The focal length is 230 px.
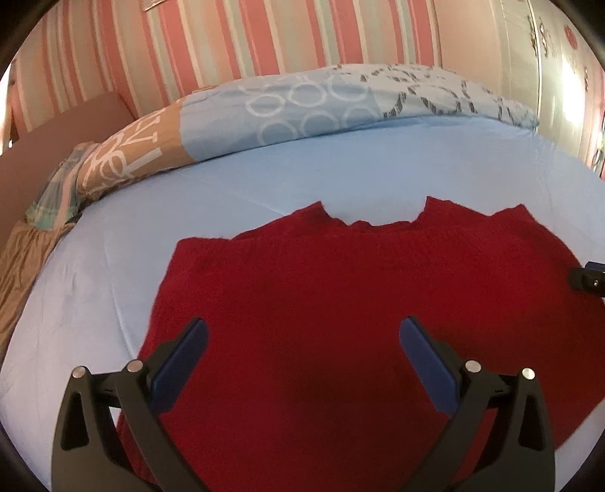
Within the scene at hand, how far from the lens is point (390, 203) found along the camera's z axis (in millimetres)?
274

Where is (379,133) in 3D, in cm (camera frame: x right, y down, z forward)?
(17.3, -26.2, 46.5)

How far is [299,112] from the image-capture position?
0.471 meters

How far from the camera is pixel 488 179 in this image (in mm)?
284

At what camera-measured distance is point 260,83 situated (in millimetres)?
502

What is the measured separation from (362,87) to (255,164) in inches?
12.90

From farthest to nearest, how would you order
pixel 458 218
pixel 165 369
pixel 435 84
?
pixel 435 84
pixel 458 218
pixel 165 369

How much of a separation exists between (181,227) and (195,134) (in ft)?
1.018

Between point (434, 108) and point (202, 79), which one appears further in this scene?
point (202, 79)

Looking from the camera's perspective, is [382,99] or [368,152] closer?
[368,152]

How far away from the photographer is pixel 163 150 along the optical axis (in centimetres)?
49.9

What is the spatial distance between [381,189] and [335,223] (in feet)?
0.346

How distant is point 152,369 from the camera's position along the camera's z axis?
0.211 feet

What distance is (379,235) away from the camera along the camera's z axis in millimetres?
219

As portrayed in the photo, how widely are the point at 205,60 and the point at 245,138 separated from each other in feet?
3.742

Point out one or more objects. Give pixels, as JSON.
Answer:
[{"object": "red sweater", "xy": [340, 295]}]

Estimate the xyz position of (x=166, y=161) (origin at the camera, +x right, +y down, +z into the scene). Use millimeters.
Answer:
(-370, -237, 524)

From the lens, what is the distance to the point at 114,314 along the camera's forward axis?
0.217m
